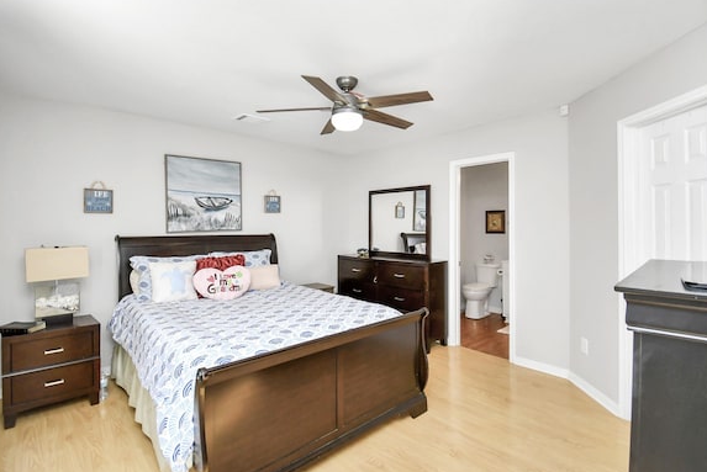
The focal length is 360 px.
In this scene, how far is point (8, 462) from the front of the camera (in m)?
2.16

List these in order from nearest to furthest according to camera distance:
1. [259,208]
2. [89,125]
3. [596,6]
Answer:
[596,6], [89,125], [259,208]

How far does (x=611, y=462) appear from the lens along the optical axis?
218cm

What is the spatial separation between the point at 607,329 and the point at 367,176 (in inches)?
131

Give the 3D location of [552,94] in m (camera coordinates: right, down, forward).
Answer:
(1.66, -1.19, 3.00)

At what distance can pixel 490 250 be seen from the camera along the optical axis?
5660mm

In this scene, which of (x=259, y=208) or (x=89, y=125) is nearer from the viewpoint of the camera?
(x=89, y=125)

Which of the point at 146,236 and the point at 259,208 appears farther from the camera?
the point at 259,208

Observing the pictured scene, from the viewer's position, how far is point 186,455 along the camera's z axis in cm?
171

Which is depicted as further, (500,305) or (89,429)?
(500,305)

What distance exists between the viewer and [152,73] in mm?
2534

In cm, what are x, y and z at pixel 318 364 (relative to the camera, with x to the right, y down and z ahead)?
(-21, 76, 215)

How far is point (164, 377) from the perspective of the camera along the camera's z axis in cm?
194

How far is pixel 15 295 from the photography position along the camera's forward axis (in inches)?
116

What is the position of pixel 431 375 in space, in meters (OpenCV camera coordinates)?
(0.73, 1.31, 3.44)

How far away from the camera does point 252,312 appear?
277 centimetres

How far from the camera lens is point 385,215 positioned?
4.87 meters

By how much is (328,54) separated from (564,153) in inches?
94.7

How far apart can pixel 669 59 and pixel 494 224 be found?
3.50 metres

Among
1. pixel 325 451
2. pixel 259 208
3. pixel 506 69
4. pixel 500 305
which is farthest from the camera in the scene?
pixel 500 305

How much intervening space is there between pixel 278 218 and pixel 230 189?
738 millimetres

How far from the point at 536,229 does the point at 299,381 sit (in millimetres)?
2718

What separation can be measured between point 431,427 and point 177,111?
11.4ft
